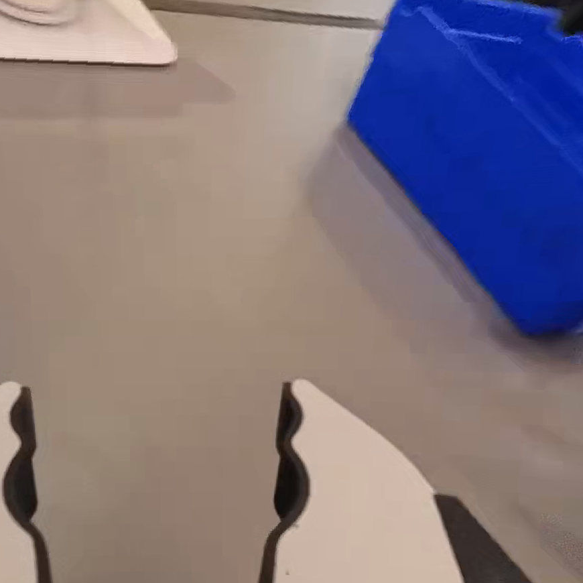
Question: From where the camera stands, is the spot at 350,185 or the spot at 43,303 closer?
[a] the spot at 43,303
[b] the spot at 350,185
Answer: [a] the spot at 43,303

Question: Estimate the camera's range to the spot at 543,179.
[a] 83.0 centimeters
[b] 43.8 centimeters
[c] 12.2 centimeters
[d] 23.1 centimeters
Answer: [b] 43.8 centimeters

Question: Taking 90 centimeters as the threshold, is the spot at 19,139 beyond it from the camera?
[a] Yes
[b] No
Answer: [b] No

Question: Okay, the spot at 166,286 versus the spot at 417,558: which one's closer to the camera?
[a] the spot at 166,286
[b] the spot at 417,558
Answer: [b] the spot at 417,558

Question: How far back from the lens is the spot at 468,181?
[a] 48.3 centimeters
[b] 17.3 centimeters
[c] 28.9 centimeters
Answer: [a] 48.3 centimeters

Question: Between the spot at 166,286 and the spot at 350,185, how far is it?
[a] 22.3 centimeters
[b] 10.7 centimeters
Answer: [a] 22.3 centimeters

